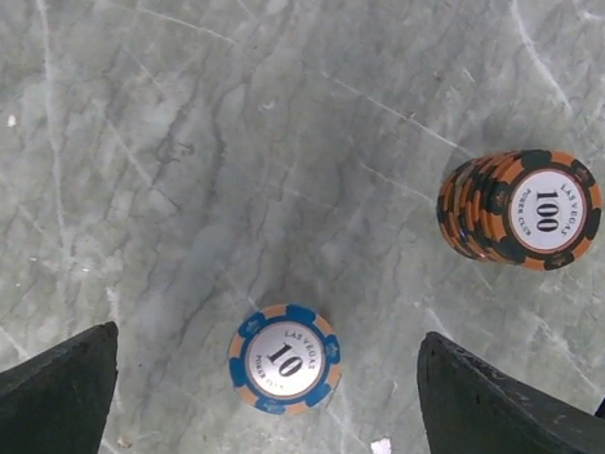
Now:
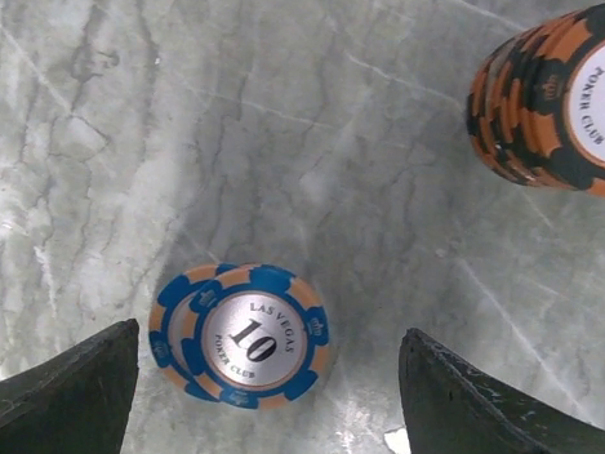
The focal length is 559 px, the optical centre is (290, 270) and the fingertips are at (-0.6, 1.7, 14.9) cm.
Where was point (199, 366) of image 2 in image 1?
[241, 380]
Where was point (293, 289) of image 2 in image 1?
[317, 321]
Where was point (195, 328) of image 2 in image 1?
[241, 349]
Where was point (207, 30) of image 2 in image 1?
[262, 136]
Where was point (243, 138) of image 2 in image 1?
[281, 214]
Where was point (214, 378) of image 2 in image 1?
[252, 389]
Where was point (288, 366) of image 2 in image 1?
[309, 380]
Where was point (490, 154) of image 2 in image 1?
[455, 237]
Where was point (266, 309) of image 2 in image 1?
[296, 335]
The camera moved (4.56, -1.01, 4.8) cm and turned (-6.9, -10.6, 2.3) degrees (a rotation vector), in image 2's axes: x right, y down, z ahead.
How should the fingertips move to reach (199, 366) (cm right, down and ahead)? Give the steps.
Match in image 1: (241, 380)
Lens distortion: small
Without the rotation = (241, 380) rotated by (6.9, 10.6, -2.3) degrees = (348, 311)
Parallax in x = 348 - 199 = 149 px
Pixels from centre = 348 - 290 = 58 px
Depth = (focal length · move right - pixels from centre · move ahead) / parallax = (559 · 4.56 - 58 · 4.8) / 149 = (2549.04 - 278.4) / 149 = 2270.64 / 149 = 15.2 cm
Right of the camera = (x - centre x) · depth / focal length = (199 - 290) · 15.2 / 559 = -2.5 cm
Down from the camera = (y - centre y) · depth / focal length = (366 - 270) · 15.2 / 559 = 2.6 cm
Offset = (right, down, depth) - fingertips = (-2.5, 2.6, 15.2) - (-0.6, 1.7, 14.9) = (-1.9, 0.9, 0.3) cm
Between the fingers? yes
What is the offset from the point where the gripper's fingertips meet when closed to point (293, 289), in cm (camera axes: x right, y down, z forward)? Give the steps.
Match in image 1: (317, 321)
Lens distortion: small
Without the rotation = (317, 321) rotated by (6.9, 10.6, -2.3) degrees = (423, 251)
Parallax in x = 423 - 293 = 130 px
Pixels from centre = 423 - 290 = 133 px
Depth = (focal length · move right - pixels from centre · move ahead) / parallax = (559 · 4.56 - 133 · 4.8) / 130 = (2549.04 - 638.4) / 130 = 1910.64 / 130 = 14.7 cm
Right of the camera = (x - centre x) · depth / focal length = (293 - 290) · 14.7 / 559 = 0.1 cm
Down from the camera = (y - centre y) · depth / focal length = (289 - 270) · 14.7 / 559 = 0.5 cm
Offset = (right, down, depth) - fingertips = (0.1, 0.5, 14.7) - (-0.6, 1.7, 14.9) = (0.7, -1.2, -0.2) cm
Between the fingers? maybe
